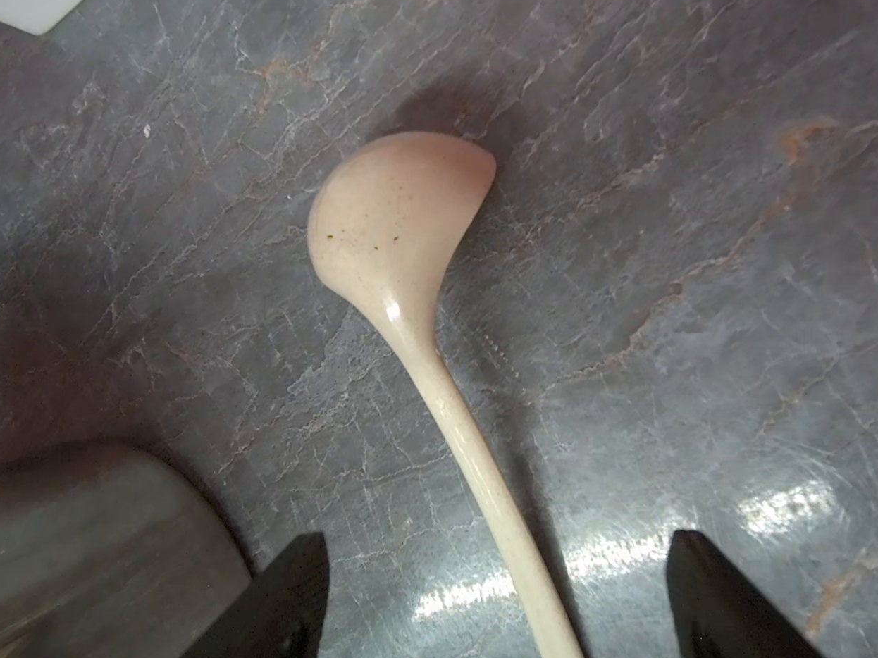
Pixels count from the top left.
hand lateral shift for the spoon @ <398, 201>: left 0.036 metres
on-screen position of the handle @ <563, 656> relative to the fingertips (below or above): below
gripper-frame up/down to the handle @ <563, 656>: down 0.138 metres
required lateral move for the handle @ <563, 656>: right
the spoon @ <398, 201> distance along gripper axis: 0.106 metres
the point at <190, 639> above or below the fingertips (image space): below
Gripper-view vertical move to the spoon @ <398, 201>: up
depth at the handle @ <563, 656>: 0.207 metres
